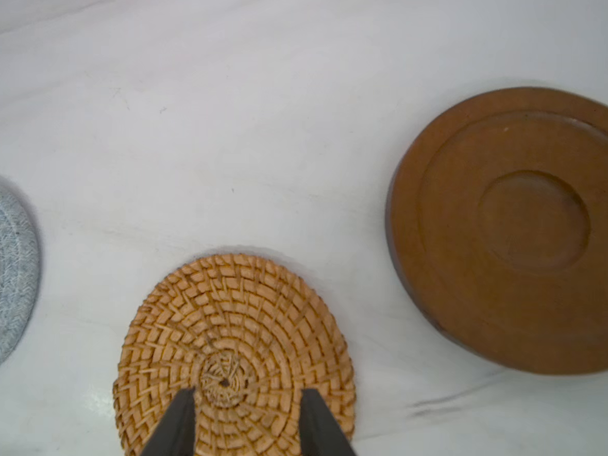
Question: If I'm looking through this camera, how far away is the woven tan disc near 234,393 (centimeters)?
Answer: 14.7 cm

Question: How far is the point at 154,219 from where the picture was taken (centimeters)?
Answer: 16.7 cm

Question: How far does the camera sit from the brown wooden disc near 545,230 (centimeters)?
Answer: 16.1 cm

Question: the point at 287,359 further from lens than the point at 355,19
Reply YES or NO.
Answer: NO

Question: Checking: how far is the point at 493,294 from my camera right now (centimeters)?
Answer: 15.4 cm

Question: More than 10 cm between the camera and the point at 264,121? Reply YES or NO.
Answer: YES

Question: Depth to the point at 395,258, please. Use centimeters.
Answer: 15.8 cm

